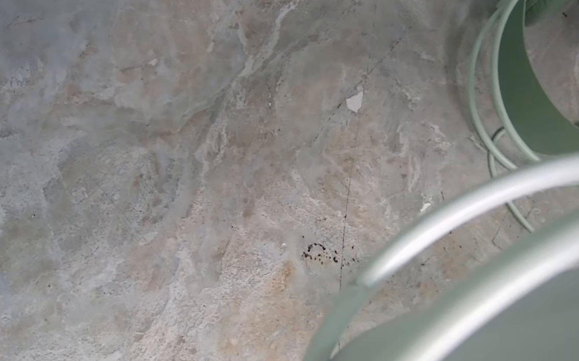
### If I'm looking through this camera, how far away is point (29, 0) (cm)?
Looking through the camera, point (29, 0) is about 35.6cm away.

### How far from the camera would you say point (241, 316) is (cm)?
The distance from the camera to point (241, 316) is 28.1cm.

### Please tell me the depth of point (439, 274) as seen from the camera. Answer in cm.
Point (439, 274) lies at roughly 29.7cm from the camera.

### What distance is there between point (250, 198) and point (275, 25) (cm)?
A string stretched from point (250, 198) to point (275, 25) would measure 16.4cm.

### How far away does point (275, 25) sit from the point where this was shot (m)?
From the lens, point (275, 25) is about 0.360m away.

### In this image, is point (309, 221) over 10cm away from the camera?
Yes

